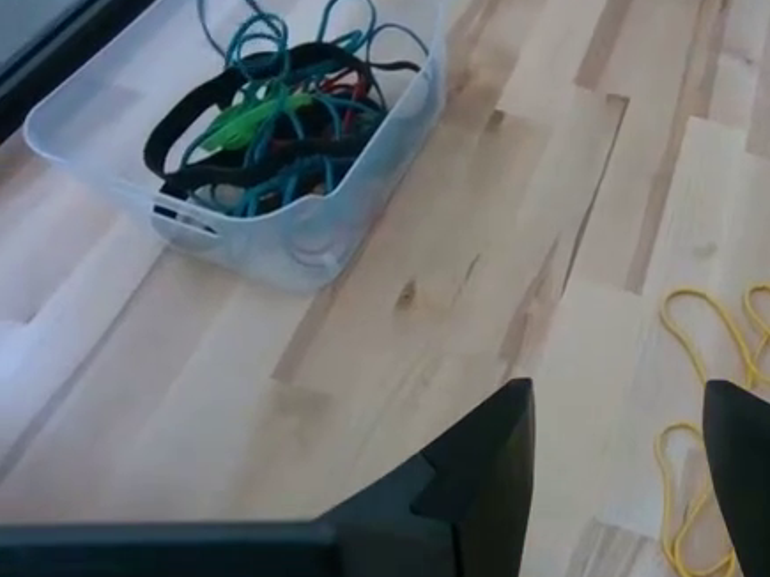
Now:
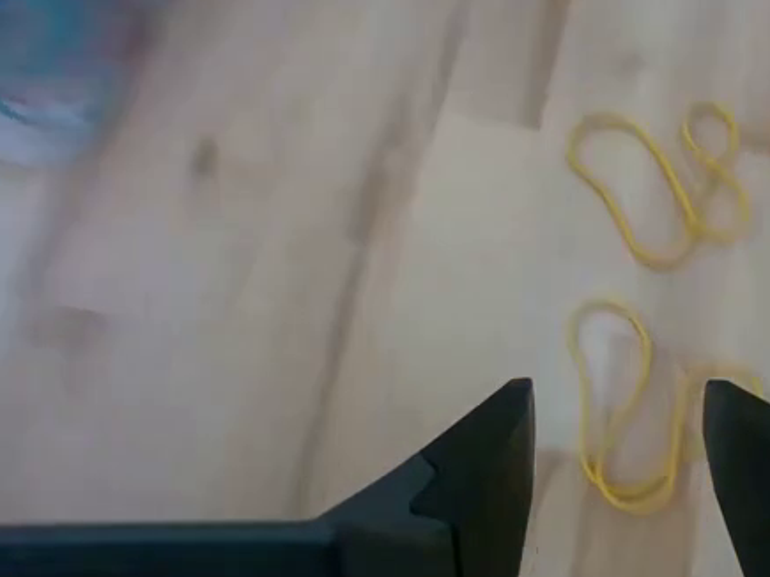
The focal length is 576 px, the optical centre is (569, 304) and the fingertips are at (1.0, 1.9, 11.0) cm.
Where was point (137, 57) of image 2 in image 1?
[372, 224]
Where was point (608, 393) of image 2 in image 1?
[684, 493]
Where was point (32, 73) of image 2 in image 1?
[318, 234]
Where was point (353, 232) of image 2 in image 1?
[504, 354]
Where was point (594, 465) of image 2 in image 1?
[673, 549]
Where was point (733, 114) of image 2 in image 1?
out of view
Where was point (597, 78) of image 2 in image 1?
[683, 262]
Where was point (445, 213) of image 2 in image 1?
[570, 347]
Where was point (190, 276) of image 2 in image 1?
[389, 376]
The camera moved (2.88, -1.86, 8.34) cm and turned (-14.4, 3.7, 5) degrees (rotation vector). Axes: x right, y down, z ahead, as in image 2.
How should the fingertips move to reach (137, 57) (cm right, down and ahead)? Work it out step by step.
Same point in image 1: (372, 224)
Lens distortion: small
With the camera's turn undone = (372, 224) rotated by (14.4, -3.7, -5) degrees = (301, 85)
Disparity in x = 301 - 137 = 164 px
Pixels from centre = 301 - 569 = -268 px
Depth = (focal length × move right - pixels from centre × move ahead) / disparity = (576 × 2.88 - (-268) × 8.34) / 164 = (1658.88 - (-2235.12)) / 164 = 3894 / 164 = 23.7 cm
Right of the camera ≈ -18.1 cm
Down from the camera ≈ -10.4 cm
From the fingertips = (right, down, depth) - fingertips = (-18.1, -10.4, 23.7) - (1.0, 1.9, 11.0) = (-19.1, -12.3, 12.7) cm
Would the fingertips close on that exact spot? no
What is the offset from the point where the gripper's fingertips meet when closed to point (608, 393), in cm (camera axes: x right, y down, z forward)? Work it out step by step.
Same point in image 1: (684, 493)
Lens distortion: small
With the camera's turn undone = (684, 493) rotated by (14.4, -3.7, -5) degrees = (650, 332)
Disparity in y = 332 - 393 = -61 px
Pixels from centre = 332 - 304 = 28 px
Depth = (focal length × move down - pixels from centre × move ahead) / disparity = (576 × (-1.86) - 28 × 8.34) / (-61) = (-1071.36 - 233.52) / (-61) = -1304.88 / (-61) = 21.4 cm
Right of the camera = (x - centre x) × depth / focal length = (608 - 569) × 21.4 / 576 = 1.4 cm
Down from the camera = (y - centre y) × depth / focal length = (393 - 304) × 21.4 / 576 = 3.3 cm
From the fingertips = (right, down, depth) - fingertips = (1.4, 3.3, 21.4) - (1.0, 1.9, 11.0) = (0.4, 1.4, 10.4) cm
Would the fingertips close on that exact spot? no
